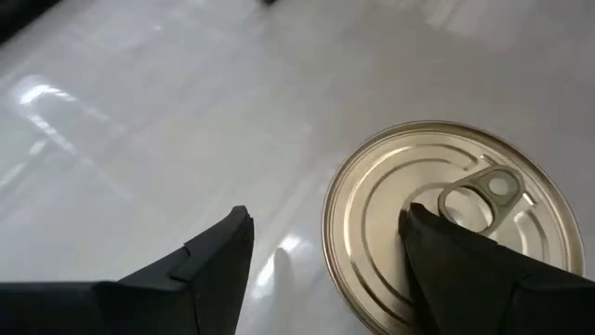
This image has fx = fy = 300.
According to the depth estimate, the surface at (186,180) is 0.159 m from the camera.
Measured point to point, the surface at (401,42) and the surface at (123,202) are 0.181 m apart.
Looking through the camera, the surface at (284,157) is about 0.159 m away.
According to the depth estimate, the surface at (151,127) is 0.173 m from the camera.
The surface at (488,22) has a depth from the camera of 0.177 m.
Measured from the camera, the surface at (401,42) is 0.178 m away.
